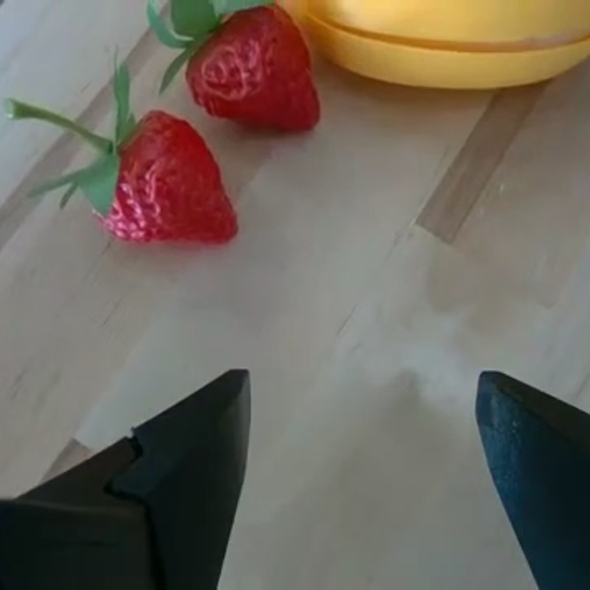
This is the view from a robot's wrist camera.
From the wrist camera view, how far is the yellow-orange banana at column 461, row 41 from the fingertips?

0.087 m

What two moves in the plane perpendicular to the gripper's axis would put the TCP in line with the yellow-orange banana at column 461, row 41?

0.024 m right, 0.070 m up

